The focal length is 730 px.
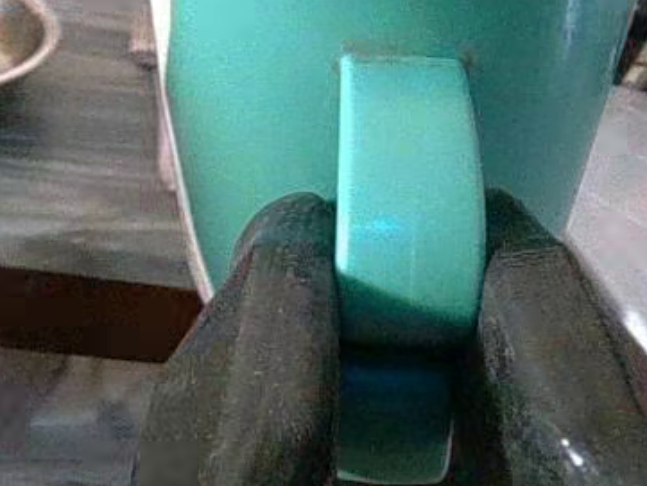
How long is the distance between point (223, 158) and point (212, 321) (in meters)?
0.051

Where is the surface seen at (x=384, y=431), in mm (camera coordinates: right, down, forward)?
(7, 20, 82)

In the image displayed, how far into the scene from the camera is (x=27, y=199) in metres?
0.276

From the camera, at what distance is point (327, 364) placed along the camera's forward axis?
0.208 ft

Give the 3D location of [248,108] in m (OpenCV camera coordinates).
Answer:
(-0.011, -0.019, 0.102)

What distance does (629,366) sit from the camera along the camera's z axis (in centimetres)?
6.3

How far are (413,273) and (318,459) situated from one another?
21 mm

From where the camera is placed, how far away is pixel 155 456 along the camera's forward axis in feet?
0.192

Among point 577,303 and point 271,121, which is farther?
point 271,121

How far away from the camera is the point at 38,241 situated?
0.265 m

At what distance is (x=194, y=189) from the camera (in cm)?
12.7

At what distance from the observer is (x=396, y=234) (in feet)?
0.237

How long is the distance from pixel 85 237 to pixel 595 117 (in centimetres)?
20.2

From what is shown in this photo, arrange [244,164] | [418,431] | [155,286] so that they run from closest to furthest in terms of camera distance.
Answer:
1. [418,431]
2. [244,164]
3. [155,286]

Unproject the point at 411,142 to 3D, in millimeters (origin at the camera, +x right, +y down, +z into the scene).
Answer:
(9, -11, 78)

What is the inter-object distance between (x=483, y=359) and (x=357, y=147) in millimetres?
25

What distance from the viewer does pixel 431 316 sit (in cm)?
7.2

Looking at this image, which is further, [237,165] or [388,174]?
[237,165]

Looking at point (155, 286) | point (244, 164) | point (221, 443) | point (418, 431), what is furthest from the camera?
point (155, 286)

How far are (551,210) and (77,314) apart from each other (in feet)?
0.714

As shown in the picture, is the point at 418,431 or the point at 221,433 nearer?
the point at 221,433

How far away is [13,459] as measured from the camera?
69.9 cm
